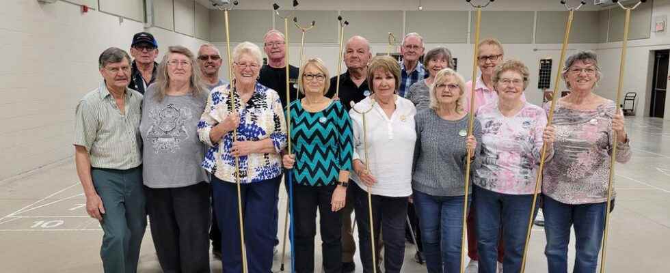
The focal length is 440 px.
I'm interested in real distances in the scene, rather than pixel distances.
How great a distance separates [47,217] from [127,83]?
2.70m

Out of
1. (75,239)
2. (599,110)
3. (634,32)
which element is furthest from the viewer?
(634,32)

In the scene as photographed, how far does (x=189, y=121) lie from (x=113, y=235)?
73 cm

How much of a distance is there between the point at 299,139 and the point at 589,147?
154 cm

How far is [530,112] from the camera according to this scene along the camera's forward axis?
2373mm

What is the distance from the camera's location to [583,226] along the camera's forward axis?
2350 mm

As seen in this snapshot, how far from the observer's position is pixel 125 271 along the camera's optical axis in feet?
8.17

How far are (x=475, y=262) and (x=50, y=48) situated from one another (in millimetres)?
6604

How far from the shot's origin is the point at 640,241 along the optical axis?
3775 millimetres

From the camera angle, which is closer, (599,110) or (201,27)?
(599,110)

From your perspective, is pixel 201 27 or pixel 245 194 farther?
pixel 201 27

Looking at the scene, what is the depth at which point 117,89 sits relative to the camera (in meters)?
2.39

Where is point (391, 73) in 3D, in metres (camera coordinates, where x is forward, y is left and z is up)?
(2.49, -0.32, 0.36)

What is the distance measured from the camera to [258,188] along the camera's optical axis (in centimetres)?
243

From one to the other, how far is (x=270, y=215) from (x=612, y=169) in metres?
1.84

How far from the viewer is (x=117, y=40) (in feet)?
28.5

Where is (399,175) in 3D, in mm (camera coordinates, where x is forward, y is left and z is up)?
(2424, -360, -215)

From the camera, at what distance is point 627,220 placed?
4.35m

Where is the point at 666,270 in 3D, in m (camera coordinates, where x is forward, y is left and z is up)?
(3.21, -2.44, -0.99)

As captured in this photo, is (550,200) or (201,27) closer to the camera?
(550,200)

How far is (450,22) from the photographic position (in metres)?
15.1

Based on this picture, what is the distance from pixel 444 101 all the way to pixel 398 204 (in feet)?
2.09

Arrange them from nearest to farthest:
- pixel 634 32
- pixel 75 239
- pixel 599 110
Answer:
pixel 599 110 → pixel 75 239 → pixel 634 32
